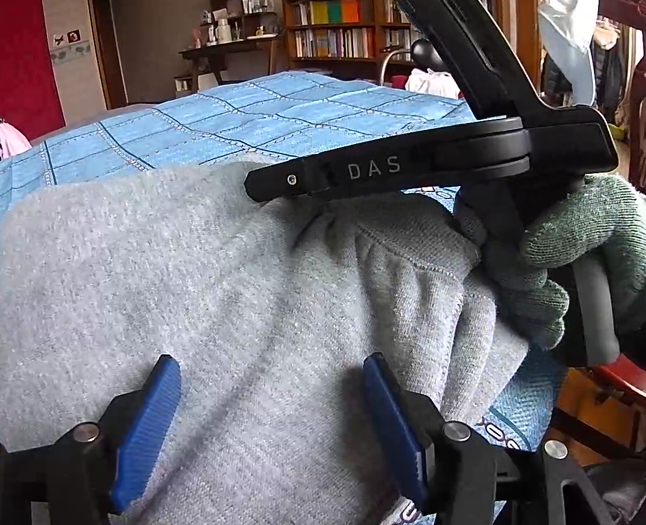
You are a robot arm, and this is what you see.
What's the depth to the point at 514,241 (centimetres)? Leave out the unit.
14.3
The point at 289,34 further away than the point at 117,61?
No.
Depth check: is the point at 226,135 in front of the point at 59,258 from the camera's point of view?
No.
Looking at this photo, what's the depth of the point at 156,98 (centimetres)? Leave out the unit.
408.5
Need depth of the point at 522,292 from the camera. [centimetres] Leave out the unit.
14.4
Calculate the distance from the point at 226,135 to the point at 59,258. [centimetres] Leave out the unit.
43.1
